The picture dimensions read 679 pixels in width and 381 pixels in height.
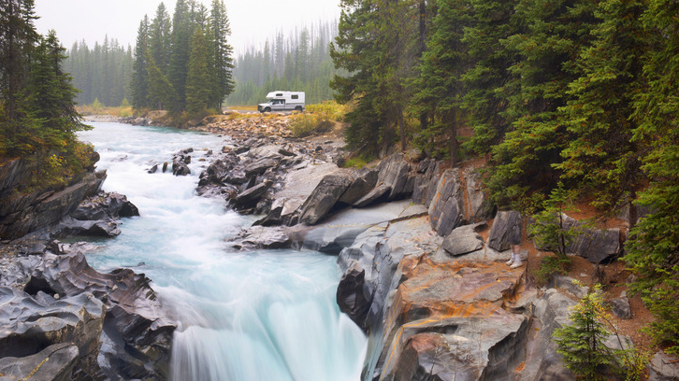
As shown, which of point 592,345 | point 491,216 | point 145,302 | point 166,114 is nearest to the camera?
point 592,345

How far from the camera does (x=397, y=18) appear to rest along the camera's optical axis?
63.4ft

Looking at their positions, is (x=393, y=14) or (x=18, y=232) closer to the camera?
(x=18, y=232)

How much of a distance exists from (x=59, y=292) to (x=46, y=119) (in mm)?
10171

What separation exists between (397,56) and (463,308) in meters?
15.5

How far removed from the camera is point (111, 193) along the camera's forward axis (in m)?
20.1

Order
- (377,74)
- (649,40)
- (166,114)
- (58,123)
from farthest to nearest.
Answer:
(166,114)
(377,74)
(58,123)
(649,40)

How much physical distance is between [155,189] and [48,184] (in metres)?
7.92

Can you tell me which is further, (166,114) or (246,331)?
(166,114)

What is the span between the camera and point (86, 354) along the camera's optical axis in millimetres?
7620

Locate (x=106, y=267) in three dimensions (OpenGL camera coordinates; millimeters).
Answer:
(-8197, -2707, -12984)

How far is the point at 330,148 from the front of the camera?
3123 centimetres

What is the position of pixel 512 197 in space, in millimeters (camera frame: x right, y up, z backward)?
(5341, -212, -11720)

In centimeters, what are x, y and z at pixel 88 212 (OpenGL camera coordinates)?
(-1205, -105, -1769)

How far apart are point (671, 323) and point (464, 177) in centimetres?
878

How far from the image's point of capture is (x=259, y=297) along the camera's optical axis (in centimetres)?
1248

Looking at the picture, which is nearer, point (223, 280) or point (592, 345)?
point (592, 345)

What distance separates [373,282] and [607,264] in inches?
243

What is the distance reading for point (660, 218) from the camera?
578cm

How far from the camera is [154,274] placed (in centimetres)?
1301

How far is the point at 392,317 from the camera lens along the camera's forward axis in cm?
920

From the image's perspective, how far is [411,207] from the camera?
1631cm

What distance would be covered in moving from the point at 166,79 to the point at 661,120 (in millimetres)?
62185
